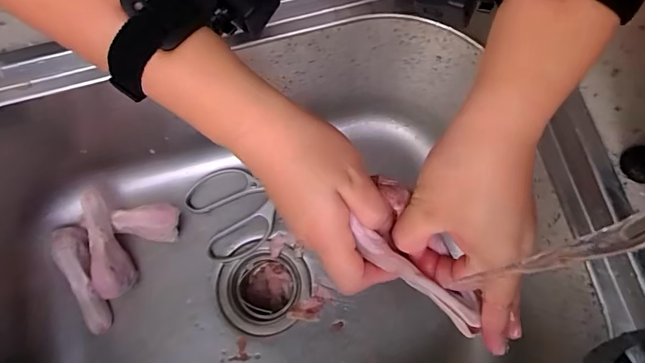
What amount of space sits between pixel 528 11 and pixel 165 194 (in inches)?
18.00

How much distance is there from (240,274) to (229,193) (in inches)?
3.98

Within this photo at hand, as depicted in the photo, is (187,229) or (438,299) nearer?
(438,299)

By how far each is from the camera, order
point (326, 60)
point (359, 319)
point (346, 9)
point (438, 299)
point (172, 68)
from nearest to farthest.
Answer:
point (172, 68), point (438, 299), point (346, 9), point (326, 60), point (359, 319)

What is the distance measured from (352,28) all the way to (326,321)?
31.6 cm

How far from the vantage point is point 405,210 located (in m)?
0.256

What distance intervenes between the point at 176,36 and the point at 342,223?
0.439ft

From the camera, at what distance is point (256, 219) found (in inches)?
20.36

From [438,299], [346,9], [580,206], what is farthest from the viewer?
[346,9]

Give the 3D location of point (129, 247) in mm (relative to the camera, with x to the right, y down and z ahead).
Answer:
(-232, 79, 512)

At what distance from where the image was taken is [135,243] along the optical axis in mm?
515

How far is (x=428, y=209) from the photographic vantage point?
0.789ft

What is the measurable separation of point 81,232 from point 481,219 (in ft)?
1.476

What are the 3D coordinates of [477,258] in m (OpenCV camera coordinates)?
(0.085, 0.042, 0.233)

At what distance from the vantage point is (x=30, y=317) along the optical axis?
0.462 m

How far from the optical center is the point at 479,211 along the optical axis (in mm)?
224

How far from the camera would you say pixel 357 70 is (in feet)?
1.432

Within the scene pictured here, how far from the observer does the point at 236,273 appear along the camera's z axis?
0.519 metres

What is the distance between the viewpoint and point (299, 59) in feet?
1.332

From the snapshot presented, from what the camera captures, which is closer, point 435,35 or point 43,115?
point 435,35

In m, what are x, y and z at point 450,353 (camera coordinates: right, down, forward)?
(0.137, 0.184, 0.455)

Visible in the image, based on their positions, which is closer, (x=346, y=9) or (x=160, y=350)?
(x=346, y=9)

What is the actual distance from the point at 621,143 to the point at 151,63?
13.03 inches
